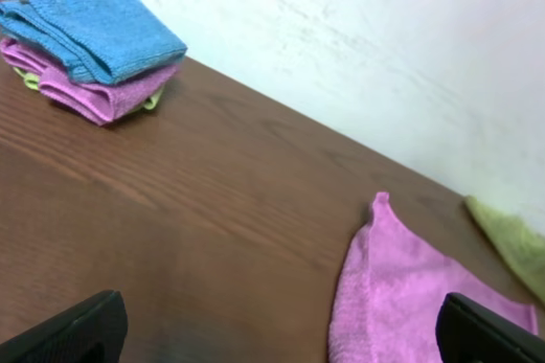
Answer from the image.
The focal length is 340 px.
Say whether the cloth at (105, 36) is less than 7 inches from the pincer tips. True or false?

false

